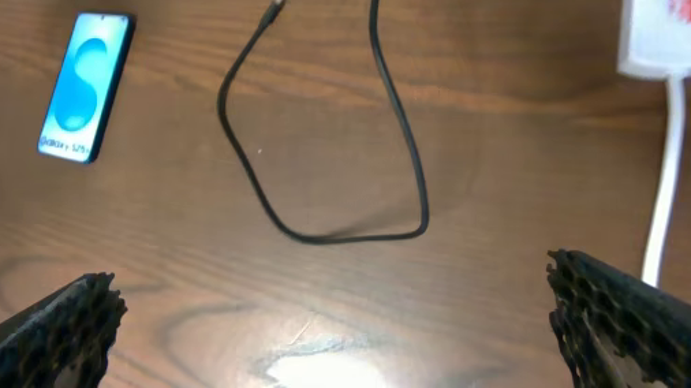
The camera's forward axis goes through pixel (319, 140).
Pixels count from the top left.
Input: Tell me the x, y and z of the charger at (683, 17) as seen from the camera, in cm, with x right, y down, z forward.
Output: (24.4, -8.2, 29.5)
Input: What is the camera-relative position of the phone, in cm, with the axes x right, y down, z forward?
Output: (-24.0, -4.0, 44.7)
